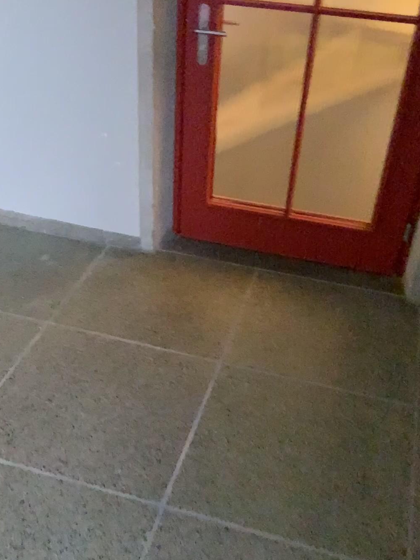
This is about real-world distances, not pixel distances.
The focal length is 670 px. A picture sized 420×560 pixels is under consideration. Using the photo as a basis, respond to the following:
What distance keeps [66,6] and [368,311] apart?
1.76 meters

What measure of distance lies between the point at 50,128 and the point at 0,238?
23.7 inches

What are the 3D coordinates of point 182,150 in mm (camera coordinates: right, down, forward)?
(-123, -582, 3008)

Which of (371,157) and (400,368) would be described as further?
(371,157)

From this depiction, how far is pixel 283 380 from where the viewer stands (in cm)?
248

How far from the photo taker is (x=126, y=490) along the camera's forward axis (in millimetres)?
2047

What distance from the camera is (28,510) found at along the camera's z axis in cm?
197

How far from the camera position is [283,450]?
2211mm

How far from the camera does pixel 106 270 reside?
3019 millimetres

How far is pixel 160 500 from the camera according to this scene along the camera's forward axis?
2.02 m

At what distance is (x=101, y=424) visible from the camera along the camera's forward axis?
2261 millimetres

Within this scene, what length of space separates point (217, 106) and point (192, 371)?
1.17m

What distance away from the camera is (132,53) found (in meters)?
2.66

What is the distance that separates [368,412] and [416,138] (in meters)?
1.11

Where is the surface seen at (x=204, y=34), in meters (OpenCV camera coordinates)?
(-0.02, -0.99, 2.71)

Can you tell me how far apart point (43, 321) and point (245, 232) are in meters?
1.03

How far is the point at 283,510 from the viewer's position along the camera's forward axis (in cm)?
202

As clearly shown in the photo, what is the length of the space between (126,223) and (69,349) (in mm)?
784

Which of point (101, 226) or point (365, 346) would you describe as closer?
point (365, 346)

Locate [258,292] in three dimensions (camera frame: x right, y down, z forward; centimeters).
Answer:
(21, 6, 294)
